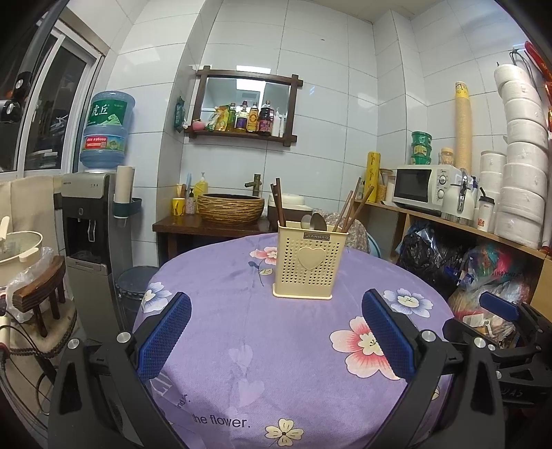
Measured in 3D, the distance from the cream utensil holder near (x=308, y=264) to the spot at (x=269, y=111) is 119.2 cm.
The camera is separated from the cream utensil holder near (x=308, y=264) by 42.5 cm.
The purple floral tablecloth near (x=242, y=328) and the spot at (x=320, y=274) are 19.9 cm apart.
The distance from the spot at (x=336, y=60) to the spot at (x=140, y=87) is 149.7 cm.
